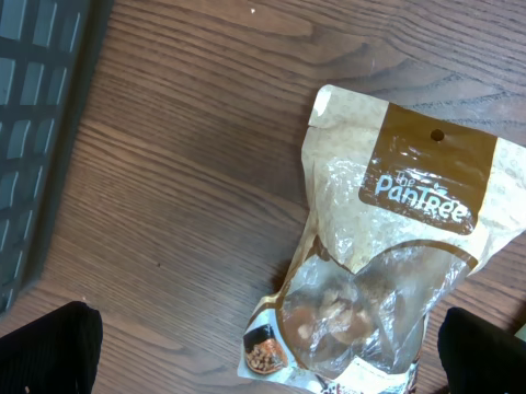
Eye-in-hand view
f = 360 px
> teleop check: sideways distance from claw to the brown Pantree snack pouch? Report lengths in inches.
3.8 inches to the right
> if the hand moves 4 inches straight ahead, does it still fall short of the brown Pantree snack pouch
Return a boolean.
True
